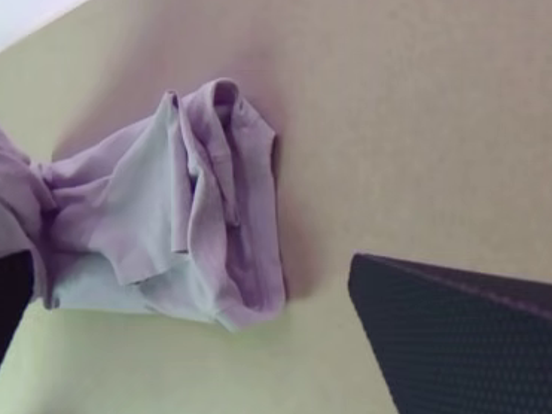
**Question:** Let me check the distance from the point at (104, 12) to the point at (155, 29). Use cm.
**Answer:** 10.6 cm

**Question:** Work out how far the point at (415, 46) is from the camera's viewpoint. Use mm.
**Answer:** 345 mm

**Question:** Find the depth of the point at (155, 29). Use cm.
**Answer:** 50.4 cm

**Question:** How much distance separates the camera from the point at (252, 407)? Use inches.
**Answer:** 16.7 in

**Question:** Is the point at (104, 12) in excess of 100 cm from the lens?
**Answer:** no

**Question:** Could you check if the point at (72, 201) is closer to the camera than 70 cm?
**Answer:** yes

